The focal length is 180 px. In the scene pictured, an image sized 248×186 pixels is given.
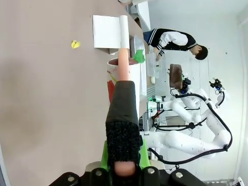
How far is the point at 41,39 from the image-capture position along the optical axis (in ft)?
1.00

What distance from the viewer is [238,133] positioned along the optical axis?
3.48 m

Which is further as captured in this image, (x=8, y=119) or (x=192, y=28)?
(x=192, y=28)

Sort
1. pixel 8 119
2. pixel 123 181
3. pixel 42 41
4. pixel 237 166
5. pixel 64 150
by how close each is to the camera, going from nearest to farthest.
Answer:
pixel 123 181 → pixel 8 119 → pixel 42 41 → pixel 64 150 → pixel 237 166

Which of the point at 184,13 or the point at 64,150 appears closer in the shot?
the point at 64,150

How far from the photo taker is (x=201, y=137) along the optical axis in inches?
147.70

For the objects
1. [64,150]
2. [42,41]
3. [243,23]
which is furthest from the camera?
[243,23]

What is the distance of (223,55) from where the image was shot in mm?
3538

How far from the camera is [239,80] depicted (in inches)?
134.55

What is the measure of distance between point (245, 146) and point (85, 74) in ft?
13.09

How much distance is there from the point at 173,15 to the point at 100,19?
385.3cm

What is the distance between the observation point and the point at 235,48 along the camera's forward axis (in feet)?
11.23

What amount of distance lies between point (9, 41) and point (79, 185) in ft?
0.80

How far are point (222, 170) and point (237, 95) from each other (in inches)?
70.18

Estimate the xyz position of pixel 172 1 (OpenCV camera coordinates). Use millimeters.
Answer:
(1018, -1863, 3385)

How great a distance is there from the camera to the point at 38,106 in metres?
0.30

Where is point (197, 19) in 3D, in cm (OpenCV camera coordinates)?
(166.2, -163.2, 366.2)

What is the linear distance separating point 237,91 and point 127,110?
414.0 centimetres

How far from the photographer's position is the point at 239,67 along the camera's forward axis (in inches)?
134.59

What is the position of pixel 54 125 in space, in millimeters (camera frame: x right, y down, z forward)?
(-136, 65, 342)

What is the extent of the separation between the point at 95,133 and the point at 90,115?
0.197 ft

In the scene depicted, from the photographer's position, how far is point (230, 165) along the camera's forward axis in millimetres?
3593

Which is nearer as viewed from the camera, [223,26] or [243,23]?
[243,23]
